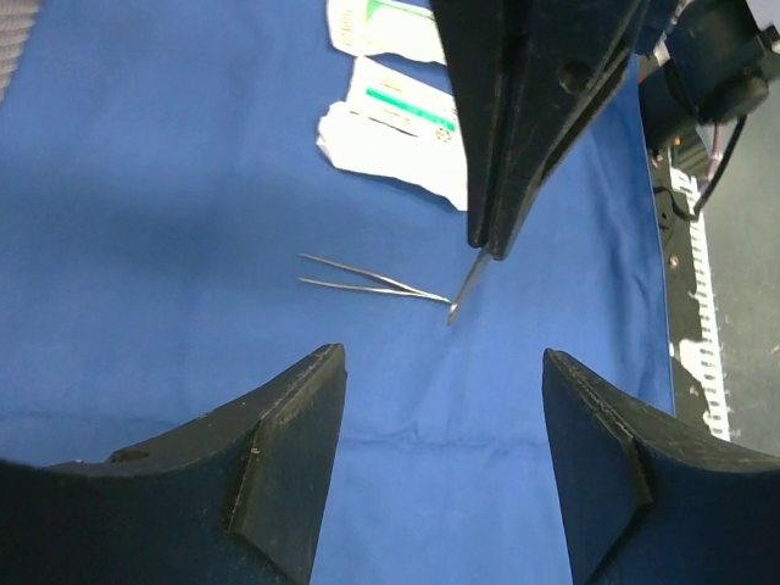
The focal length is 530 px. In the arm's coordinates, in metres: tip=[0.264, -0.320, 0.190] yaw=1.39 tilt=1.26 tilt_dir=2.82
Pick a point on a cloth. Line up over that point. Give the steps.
Cloth: at (155, 189)
Where the gripper would land: (323, 424)
Error right in the image ≈ -0.103 m
Error up in the image ≈ 0.120 m
Image right, in the arm's axes = (cos(yaw), sin(yaw)) = (cos(1.39), sin(1.39)) = (0.180, 0.984)
Image up, in the arm's axes = (-sin(yaw), cos(yaw)) = (-0.984, 0.180)
Move = error right × image right + error up × image up = -0.103 × (0.180, 0.984) + 0.120 × (-0.984, 0.180) = (-0.137, -0.080) m
Goal = tip + move = (0.264, -0.320) + (-0.137, -0.080) = (0.127, -0.400) m
Length of the move = √((-0.137)² + (-0.080)²) = 0.159 m
Lined up before the move (within 0.02 m)? 0.159 ≥ 0.02, so no
